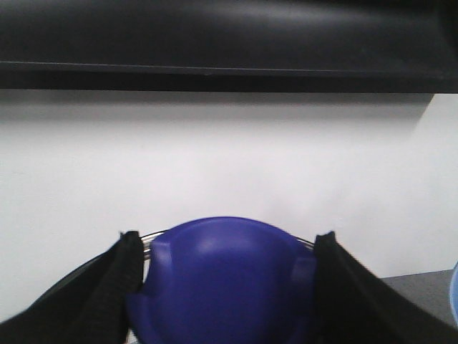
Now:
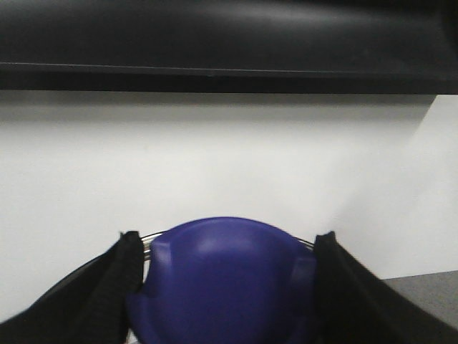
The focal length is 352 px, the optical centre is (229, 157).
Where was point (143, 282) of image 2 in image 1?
on the gripper
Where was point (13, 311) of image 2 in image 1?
[11, 310]
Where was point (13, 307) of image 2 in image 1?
[11, 307]
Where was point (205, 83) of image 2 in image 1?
[203, 82]
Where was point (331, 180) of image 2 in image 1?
[329, 179]
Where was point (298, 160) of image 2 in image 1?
[296, 159]
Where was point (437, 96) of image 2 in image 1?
[435, 95]
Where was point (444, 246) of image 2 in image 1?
[442, 244]
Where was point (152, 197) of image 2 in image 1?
[150, 196]
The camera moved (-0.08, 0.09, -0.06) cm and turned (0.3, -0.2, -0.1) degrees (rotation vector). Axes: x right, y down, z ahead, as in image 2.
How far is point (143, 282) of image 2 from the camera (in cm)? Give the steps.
Same point in image 1: it moves with the camera, so can't triangulate
Depth ≈ 10.9 cm
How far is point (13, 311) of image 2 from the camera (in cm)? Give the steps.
Same point in image 1: (11, 310)
Lens distortion: small
Corrected for the turn = (11, 310) rotated by (-0.3, 0.2, 0.1) degrees = (12, 311)
Disparity in x = 12 − 13 = -1 px, too small to triangulate
Depth ≈ 43.5 cm
